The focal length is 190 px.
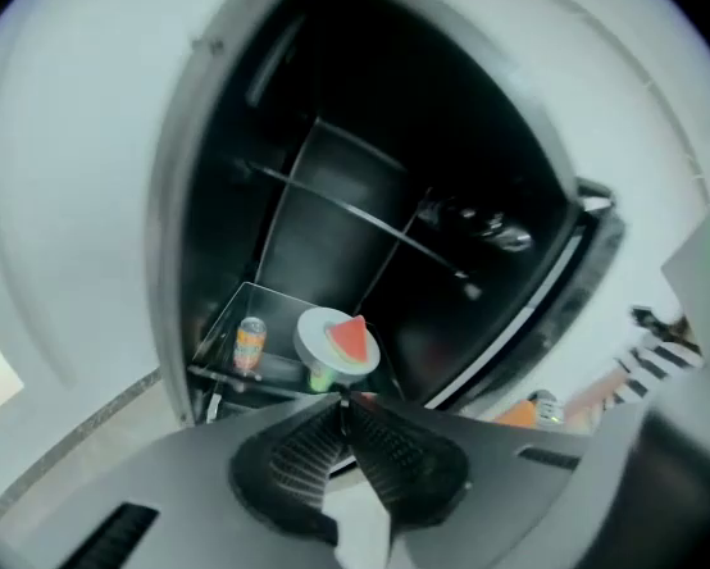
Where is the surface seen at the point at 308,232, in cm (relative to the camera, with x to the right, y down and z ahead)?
(-10.0, -11.4, 40.8)

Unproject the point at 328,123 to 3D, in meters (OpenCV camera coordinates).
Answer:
(-0.046, -0.304, 0.309)

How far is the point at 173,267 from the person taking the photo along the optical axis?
0.11 m

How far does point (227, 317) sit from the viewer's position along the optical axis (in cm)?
28.8

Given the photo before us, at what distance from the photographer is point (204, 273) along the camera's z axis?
0.16 m

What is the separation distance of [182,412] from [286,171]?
44.6 centimetres

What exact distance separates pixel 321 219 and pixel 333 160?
12.2 centimetres

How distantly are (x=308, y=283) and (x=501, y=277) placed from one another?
388mm

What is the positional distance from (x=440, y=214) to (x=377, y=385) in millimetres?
313

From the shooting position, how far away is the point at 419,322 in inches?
12.43

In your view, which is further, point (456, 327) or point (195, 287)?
point (456, 327)

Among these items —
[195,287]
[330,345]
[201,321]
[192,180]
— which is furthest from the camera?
[330,345]

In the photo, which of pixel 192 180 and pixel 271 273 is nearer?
pixel 192 180

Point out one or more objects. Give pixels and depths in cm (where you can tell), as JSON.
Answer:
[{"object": "glass shelf", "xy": [226, 338]}, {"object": "plate", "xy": [315, 333], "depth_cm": 30.2}, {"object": "black fridge", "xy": [358, 165], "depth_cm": 35.9}, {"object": "small can", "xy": [250, 344], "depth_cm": 36.4}]

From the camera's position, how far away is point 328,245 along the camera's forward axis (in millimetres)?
428

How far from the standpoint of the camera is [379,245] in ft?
1.47

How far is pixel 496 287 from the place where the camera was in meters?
0.21

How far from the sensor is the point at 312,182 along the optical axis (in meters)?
0.36
